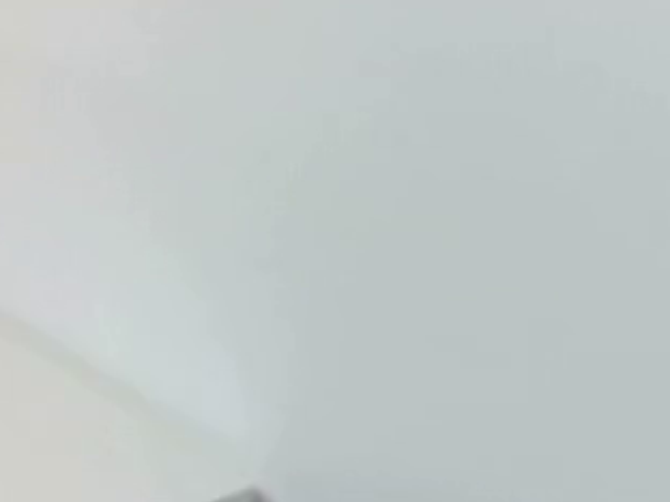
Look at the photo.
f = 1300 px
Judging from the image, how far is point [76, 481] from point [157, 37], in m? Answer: Around 0.221 meters, point to point.
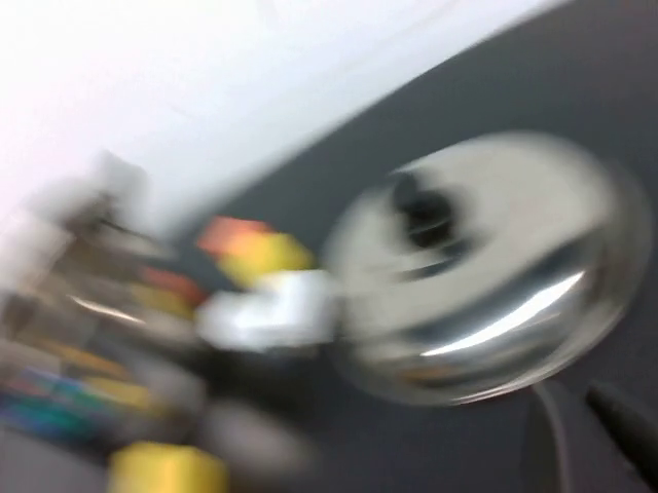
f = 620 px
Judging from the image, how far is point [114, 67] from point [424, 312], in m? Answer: Around 0.458 meters, point to point.
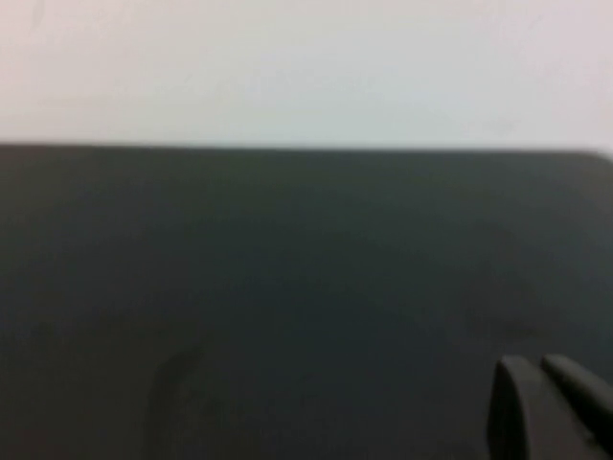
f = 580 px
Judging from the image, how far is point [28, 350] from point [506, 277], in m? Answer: Around 0.345 meters, point to point.
